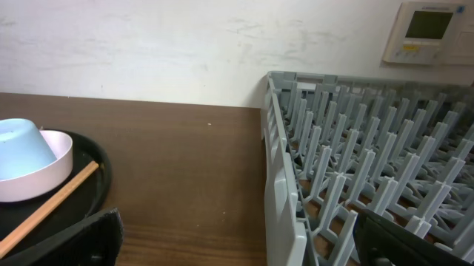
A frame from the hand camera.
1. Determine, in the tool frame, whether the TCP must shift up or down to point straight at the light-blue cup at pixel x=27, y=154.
For pointing at the light-blue cup at pixel x=27, y=154, the required vertical shift in the gripper's own frame is down.
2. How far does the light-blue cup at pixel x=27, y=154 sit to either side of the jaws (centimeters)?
26.7 centimeters left to line up with the light-blue cup at pixel x=27, y=154.
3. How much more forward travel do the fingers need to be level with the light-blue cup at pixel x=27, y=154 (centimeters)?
19.0 centimeters from the fingertips.
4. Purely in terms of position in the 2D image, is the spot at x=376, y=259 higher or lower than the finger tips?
In the 2D image, the spot at x=376, y=259 appears lower than the finger tips.
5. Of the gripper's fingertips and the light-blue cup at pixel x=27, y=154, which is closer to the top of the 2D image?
The light-blue cup at pixel x=27, y=154 is closer to the top edge than the gripper's fingertips.
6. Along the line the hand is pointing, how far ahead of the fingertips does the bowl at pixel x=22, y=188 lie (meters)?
Still 0.168 meters.
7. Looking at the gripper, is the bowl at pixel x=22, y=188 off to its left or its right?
From what I can see, left.
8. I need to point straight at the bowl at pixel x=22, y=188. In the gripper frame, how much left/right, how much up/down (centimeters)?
In the gripper's own frame, pointing the fingers straight at the bowl at pixel x=22, y=188 calls for a shift of 26.6 centimeters left and 11.6 centimeters down.
